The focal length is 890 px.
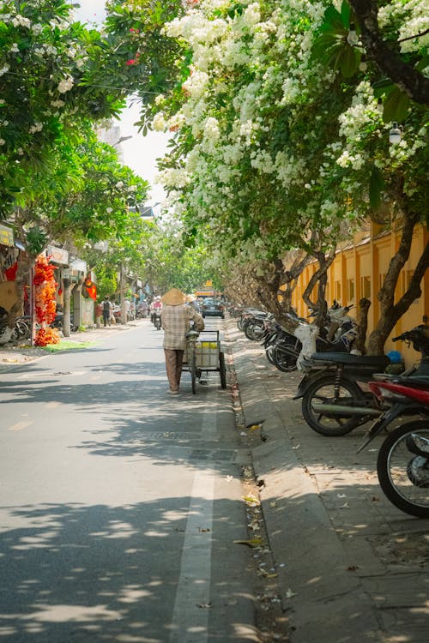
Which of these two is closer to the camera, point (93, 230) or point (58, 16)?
point (58, 16)

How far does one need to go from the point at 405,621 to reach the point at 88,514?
3.13 meters

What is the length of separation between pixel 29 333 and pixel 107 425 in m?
21.7

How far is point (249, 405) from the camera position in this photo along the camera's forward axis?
14445 millimetres

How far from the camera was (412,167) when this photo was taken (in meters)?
9.78

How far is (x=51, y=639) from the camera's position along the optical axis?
4320 millimetres

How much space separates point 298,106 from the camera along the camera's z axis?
424 inches

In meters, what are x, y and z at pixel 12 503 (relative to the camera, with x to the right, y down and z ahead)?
(-1.63, 1.47, 7.23)

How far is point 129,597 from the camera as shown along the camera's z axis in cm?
493

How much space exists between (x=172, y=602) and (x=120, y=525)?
5.72ft

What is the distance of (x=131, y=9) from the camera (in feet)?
51.3

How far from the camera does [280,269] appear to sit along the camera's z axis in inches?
881

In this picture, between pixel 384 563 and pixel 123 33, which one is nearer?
pixel 384 563

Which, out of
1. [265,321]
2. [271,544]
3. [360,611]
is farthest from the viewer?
[265,321]

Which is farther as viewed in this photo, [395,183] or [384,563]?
[395,183]

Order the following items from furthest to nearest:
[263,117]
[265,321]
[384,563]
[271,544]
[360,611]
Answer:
1. [265,321]
2. [263,117]
3. [271,544]
4. [384,563]
5. [360,611]

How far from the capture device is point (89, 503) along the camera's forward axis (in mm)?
7250

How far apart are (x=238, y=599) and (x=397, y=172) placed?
6.83 m

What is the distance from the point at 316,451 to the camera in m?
9.41

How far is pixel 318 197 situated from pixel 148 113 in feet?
17.5

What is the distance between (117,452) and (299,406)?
412 centimetres

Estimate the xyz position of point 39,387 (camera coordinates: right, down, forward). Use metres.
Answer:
(-3.37, 1.28, 17.17)

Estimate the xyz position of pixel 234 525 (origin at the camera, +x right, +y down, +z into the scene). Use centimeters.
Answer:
(15, 154, 678)
